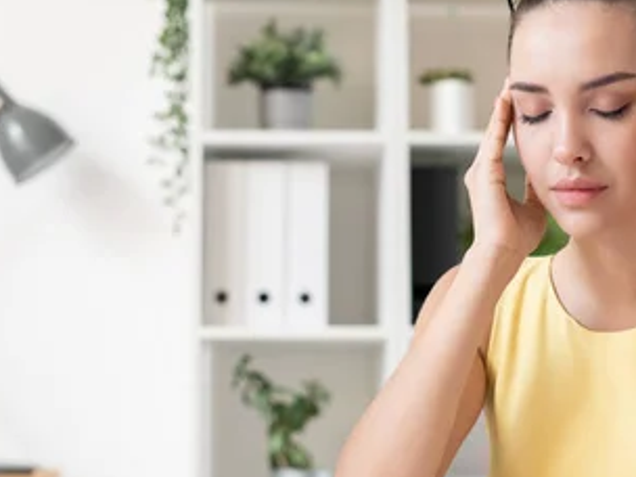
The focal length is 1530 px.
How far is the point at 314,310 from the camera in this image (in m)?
2.79

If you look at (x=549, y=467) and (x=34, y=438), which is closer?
(x=549, y=467)

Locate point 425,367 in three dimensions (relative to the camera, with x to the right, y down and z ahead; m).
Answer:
(0.10, 0.13, 1.49)

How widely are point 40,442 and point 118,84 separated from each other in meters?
0.75

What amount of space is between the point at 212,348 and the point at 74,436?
37cm

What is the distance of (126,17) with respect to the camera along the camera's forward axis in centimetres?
319

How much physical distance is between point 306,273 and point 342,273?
32 centimetres

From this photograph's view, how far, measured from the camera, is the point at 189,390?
3.12 meters

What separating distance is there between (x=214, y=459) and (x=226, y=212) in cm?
56

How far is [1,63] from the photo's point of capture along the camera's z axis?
318 centimetres

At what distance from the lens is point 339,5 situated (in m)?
3.17

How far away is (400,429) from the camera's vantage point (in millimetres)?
1477

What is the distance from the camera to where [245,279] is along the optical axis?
9.12ft

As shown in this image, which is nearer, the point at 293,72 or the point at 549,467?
the point at 549,467

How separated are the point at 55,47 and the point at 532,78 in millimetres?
1832

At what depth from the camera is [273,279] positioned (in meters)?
2.79

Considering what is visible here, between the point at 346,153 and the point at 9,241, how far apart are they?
75 cm

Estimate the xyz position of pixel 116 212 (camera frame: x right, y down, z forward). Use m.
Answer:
(-0.42, -0.05, 3.15)

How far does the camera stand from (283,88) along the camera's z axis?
2.85 m

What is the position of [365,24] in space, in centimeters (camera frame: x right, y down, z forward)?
(10, -45, 319)

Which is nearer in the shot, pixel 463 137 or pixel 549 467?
pixel 549 467
